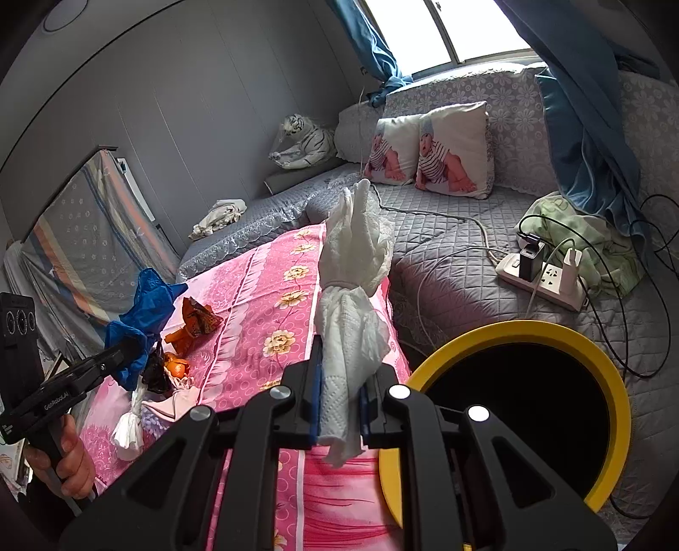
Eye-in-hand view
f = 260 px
1. Could you estimate how far point x=291, y=288 is from the camera?
A) 44 centimetres
B) 21 centimetres
C) 64 centimetres
D) 31 centimetres
A
2. which is deeper the yellow-rimmed bin near x=501, y=343 or point x=376, y=185
A) point x=376, y=185
B) the yellow-rimmed bin near x=501, y=343
A
3. Is point x=333, y=163 nearer to the camera than point x=220, y=304, or the other way round?
A) point x=333, y=163
B) point x=220, y=304
B
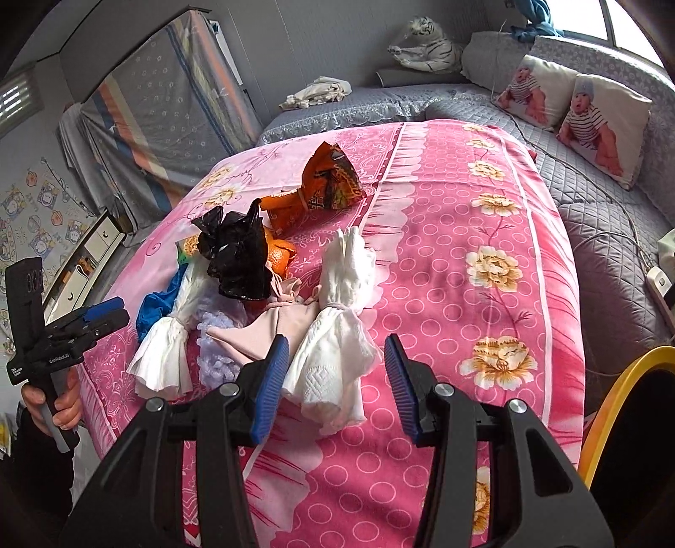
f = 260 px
4. Could you estimate how far the orange wrapper near x=329, y=181 is from the camera?
A) 28 centimetres
B) 19 centimetres
A
5. which is deeper the orange peel near x=281, y=255 or the pale pink cloth near x=270, y=325
A) the orange peel
B) the pale pink cloth
A
6. Is point x=336, y=249 nearer to the camera than point x=207, y=142, or the other way round?
A) point x=336, y=249
B) point x=207, y=142
A
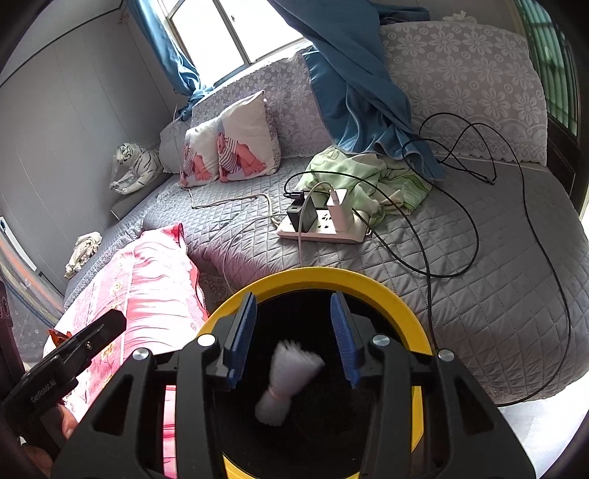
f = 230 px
7. Could you estimate how far point x=232, y=159 is from the camera?
A) 183 centimetres
B) 97 centimetres
B
8. which is deeper the yellow-rimmed bin near x=387, y=295 or the green cloth near x=370, y=177
A) the green cloth
B) the yellow-rimmed bin
A
9. Is point x=266, y=353 nearer to the camera than point x=388, y=84, or the other way round?
A) point x=266, y=353
B) point x=388, y=84
A
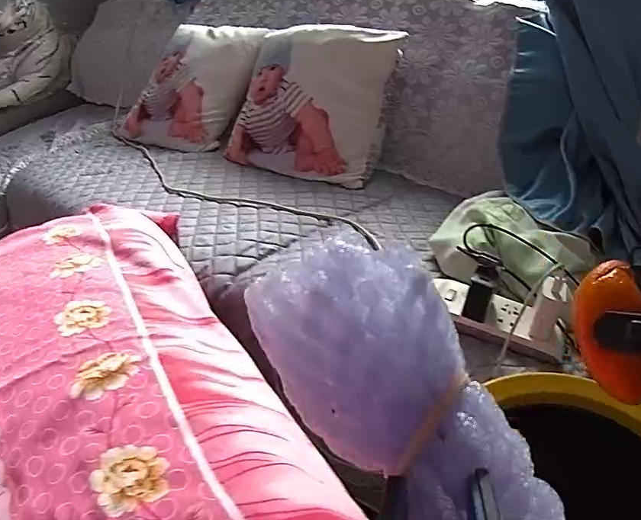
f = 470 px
10. Could you estimate how far point x=111, y=142 is from the camera?
A) 53 centimetres
B) 129 centimetres
C) 200 centimetres
D) 83 centimetres
B
11. which is deeper the pink bedspread near x=53, y=428 or point x=414, y=136
A) point x=414, y=136
B) the pink bedspread near x=53, y=428
A
12. Is point x=260, y=485 nearer to the camera than point x=578, y=184, or the other way round?
A) point x=260, y=485
B) point x=578, y=184
A
